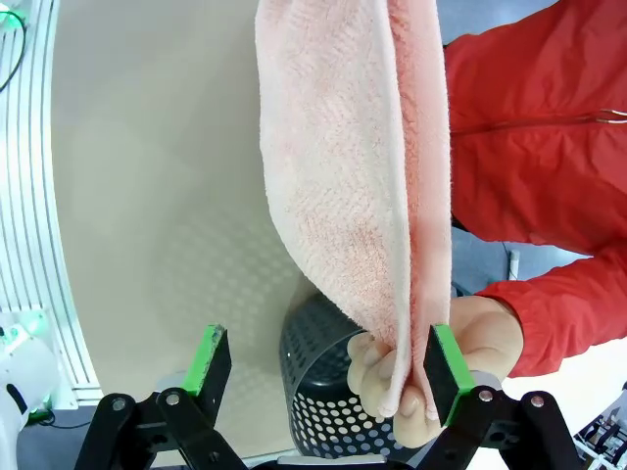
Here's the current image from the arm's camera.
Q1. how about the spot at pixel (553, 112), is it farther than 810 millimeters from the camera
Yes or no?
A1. No

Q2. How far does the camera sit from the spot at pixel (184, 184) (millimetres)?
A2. About 479 millimeters

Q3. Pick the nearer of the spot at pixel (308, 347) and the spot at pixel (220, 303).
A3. The spot at pixel (308, 347)

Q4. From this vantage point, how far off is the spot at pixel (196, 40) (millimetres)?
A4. About 443 millimeters

